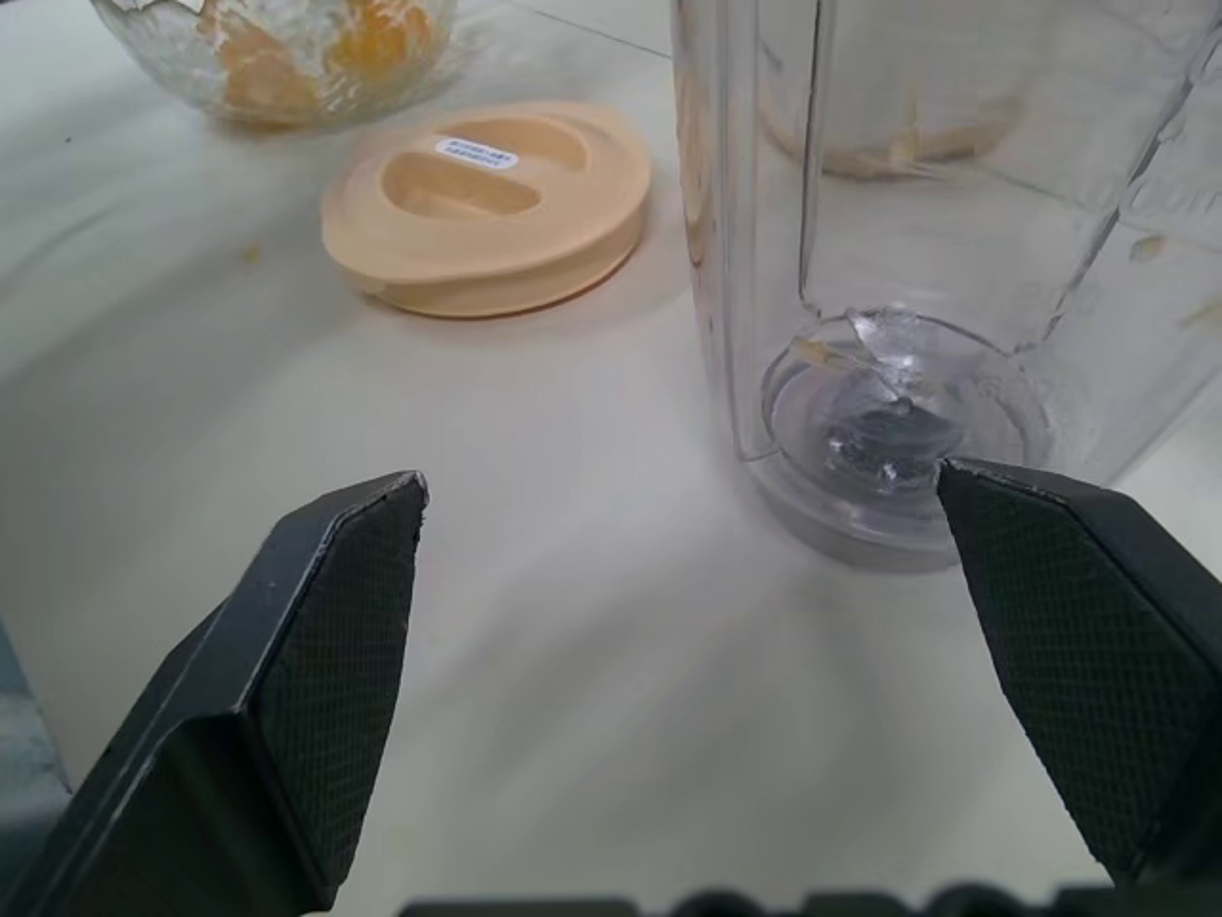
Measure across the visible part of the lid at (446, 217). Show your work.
True size ≈ 12.1 cm
Endpoints: (323, 234), (646, 191)
Size in pixels = √((646 − 323)² + (234 − 191)²) = 326 px
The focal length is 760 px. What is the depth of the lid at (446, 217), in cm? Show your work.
Depth = focal length × true size ÷ size in pixels = 760 × 12.1 ÷ 326 = 28.2 cm
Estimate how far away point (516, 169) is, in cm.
28.4
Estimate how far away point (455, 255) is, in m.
0.262
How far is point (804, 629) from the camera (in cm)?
17.2
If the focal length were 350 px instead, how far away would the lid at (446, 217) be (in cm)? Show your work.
Depth = focal length × true size ÷ size in pixels = 350 × 12.1 ÷ 326 = 13.0 cm
